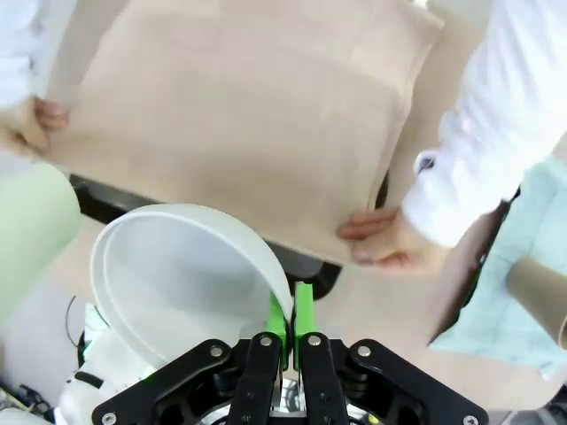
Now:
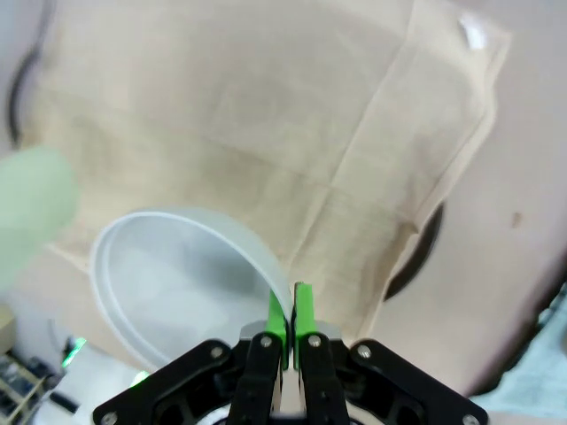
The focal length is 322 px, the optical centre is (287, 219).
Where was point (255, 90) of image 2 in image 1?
[267, 109]
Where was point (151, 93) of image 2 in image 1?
[195, 109]
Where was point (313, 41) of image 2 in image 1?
[303, 77]
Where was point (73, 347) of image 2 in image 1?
[86, 343]
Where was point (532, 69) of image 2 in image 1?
[448, 85]
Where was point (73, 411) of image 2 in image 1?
[97, 387]
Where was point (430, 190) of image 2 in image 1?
[381, 167]
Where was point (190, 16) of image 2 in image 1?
[222, 59]
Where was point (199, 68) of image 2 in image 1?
[230, 94]
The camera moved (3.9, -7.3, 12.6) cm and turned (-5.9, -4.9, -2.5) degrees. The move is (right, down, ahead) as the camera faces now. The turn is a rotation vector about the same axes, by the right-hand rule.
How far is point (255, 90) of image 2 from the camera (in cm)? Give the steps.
In image 1: (267, 109)
Lens distortion: too large to triangulate
Estimated depth: about 23.4 cm
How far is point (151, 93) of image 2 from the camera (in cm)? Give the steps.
In image 1: (195, 109)
Lens distortion: too large to triangulate
Estimated depth: about 24.1 cm
